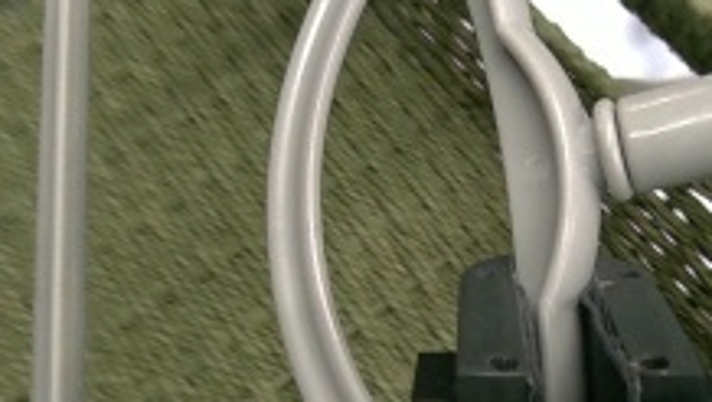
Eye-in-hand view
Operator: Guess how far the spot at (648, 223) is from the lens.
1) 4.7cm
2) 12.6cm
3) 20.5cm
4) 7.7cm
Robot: 3
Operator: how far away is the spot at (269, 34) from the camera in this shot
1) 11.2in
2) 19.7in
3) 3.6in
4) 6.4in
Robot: 1
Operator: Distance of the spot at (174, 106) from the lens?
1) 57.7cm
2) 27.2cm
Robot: 2
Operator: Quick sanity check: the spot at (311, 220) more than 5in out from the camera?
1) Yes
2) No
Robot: 2
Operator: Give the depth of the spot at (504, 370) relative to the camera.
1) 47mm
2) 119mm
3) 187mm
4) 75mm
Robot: 4
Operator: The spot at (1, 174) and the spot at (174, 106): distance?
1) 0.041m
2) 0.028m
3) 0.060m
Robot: 3
